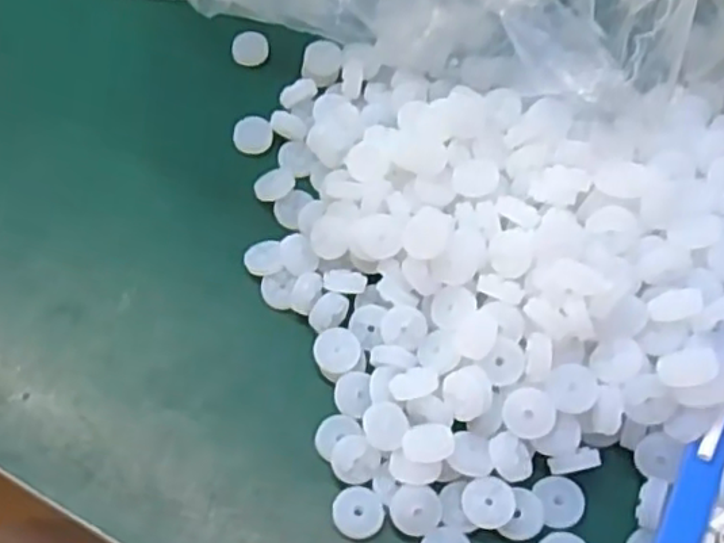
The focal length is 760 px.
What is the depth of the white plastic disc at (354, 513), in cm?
32.0
